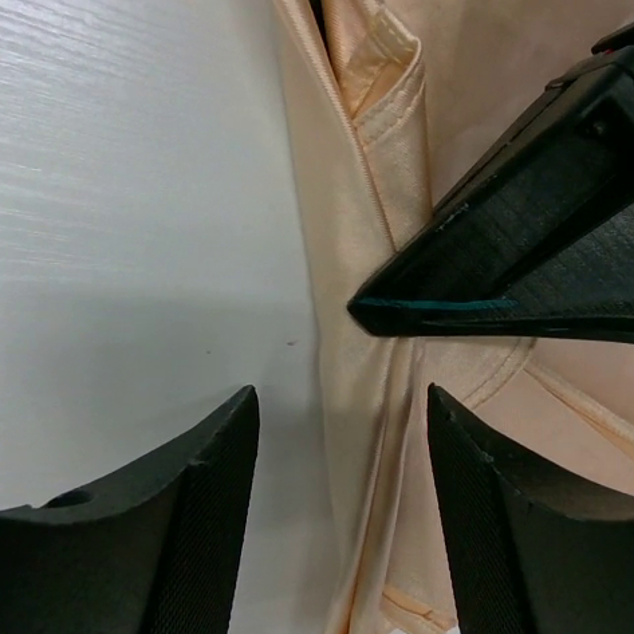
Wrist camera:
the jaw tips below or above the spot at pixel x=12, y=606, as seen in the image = above
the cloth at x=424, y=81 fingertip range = 9.2 centimetres
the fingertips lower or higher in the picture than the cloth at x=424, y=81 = lower
